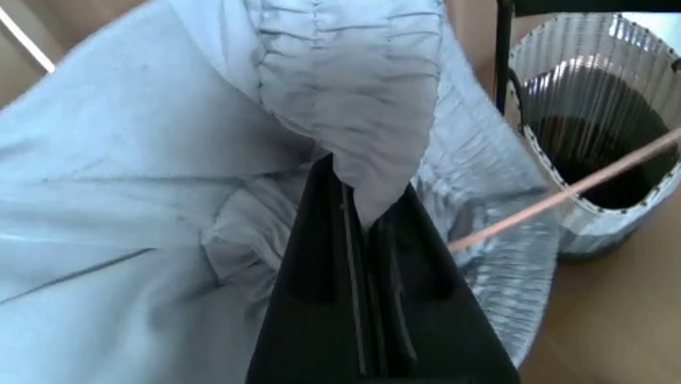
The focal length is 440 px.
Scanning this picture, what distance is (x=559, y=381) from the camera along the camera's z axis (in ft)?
3.160

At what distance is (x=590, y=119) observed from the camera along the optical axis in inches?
42.34

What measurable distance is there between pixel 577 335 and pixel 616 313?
11.1 centimetres

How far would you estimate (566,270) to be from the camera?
111.8 centimetres

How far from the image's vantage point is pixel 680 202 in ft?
3.789

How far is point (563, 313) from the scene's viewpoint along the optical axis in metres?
1.069

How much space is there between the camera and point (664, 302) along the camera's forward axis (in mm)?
1030

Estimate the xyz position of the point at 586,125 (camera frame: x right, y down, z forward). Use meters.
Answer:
(0.594, -0.160, 1.089)

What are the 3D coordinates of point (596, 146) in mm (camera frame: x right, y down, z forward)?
(622, -112, 1100)

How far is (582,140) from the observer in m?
1.129

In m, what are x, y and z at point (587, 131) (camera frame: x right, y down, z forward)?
(0.606, -0.149, 1.105)

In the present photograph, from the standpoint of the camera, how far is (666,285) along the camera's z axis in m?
1.048

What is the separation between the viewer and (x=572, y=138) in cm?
113.5
